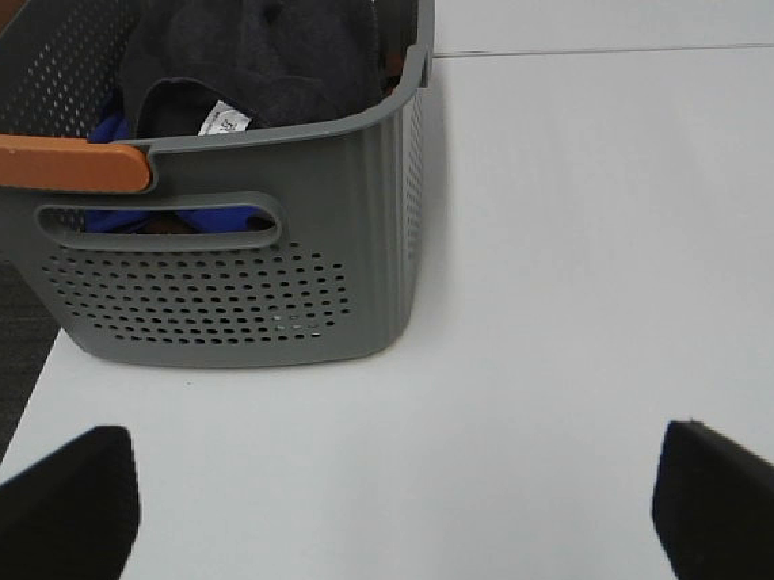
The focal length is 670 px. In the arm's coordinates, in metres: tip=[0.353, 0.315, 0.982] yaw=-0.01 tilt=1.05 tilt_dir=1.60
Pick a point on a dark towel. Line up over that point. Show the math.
Dark towel: pixel (265, 61)
Spot straight below the gripper: below the image
Gap right in the image: about -0.107 m
Gap up in the image: about 0.400 m
Image right, in the arm's axes = (cos(yaw), sin(yaw)) = (cos(-0.01), sin(-0.01)) = (1.000, -0.010)
Image up, in the arm's axes = (-sin(yaw), cos(yaw)) = (0.010, 1.000)
Move = gap right * image right + gap up * image up = -0.107 * (1.000, -0.010) + 0.400 * (0.010, 1.000) = (-0.103, 0.401) m
Target = tip + move = (0.353, 0.315) + (-0.103, 0.401) = (0.250, 0.716) m
Length of the move = sqrt((-0.103)^2 + 0.401^2) = 0.414 m
Lined up to begin with (within 0.02 m)? 0.414 >= 0.02, so no
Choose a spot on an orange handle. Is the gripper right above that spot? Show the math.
Orange handle: pixel (54, 163)
Spot straight below the gripper: below the image
Gap right in the image: about -0.155 m
Gap up in the image: about 0.180 m
Image right, in the arm's axes = (cos(yaw), sin(yaw)) = (cos(-0.01), sin(-0.01)) = (1.000, -0.010)
Image up, in the arm's axes = (-sin(yaw), cos(yaw)) = (0.010, 1.000)
Move = gap right * image right + gap up * image up = -0.155 * (1.000, -0.010) + 0.180 * (0.010, 1.000) = (-0.153, 0.182) m
Target = tip + move = (0.353, 0.315) + (-0.153, 0.182) = (0.200, 0.497) m
Length of the move = sqrt((-0.153)^2 + 0.182^2) = 0.238 m
Lined up (within 0.02 m)? 0.238 >= 0.02, so no
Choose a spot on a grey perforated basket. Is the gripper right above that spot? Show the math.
Grey perforated basket: pixel (237, 290)
Spot straight below the gripper: below the image
Gap right in the image: about -0.097 m
Gap up in the image: about 0.187 m
Image right, in the arm's axes = (cos(yaw), sin(yaw)) = (cos(-0.01), sin(-0.01)) = (1.000, -0.010)
Image up, in the arm's axes = (-sin(yaw), cos(yaw)) = (0.010, 1.000)
Move = gap right * image right + gap up * image up = -0.097 * (1.000, -0.010) + 0.187 * (0.010, 1.000) = (-0.095, 0.188) m
Target = tip + move = (0.353, 0.315) + (-0.095, 0.188) = (0.258, 0.503) m
Length of the move = sqrt((-0.095)^2 + 0.188^2) = 0.211 m
Lined up (within 0.02 m)? 0.211 >= 0.02, so no
